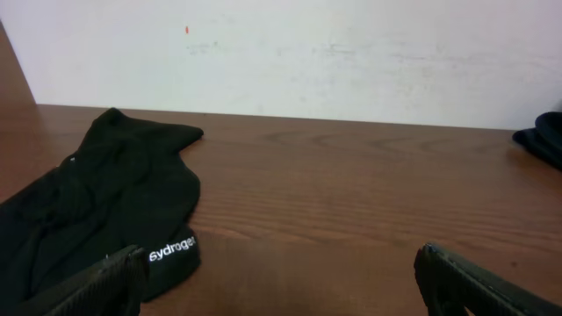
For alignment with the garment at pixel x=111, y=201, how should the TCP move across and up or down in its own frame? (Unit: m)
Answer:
0.200 m to the left; 0.119 m down.
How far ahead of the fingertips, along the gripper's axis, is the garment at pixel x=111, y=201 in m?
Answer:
0.204 m.
